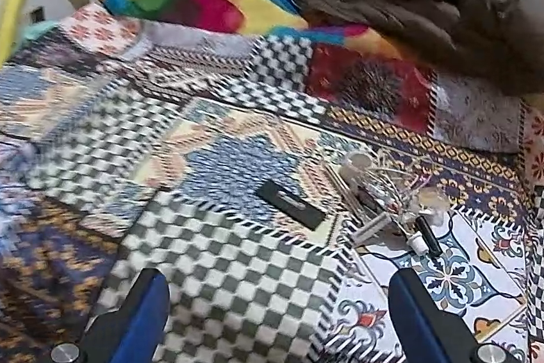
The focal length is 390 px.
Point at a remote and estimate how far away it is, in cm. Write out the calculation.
Pixel: (292, 204)
Edges: (261, 186), (320, 222)
Size in pixels = √((320 - 261)² + (222 - 186)²) = 69 px
Physical size ≈ 7.3 cm
Distance from the camera = focal length · physical size / size in pixels = 390 · 7.3 / 69 = 41.3 cm
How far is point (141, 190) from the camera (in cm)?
39.1
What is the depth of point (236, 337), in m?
0.312
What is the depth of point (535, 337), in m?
0.373
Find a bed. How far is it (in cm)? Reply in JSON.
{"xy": [228, 274], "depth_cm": 33.3}
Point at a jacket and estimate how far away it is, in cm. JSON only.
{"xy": [459, 13], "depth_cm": 52.0}
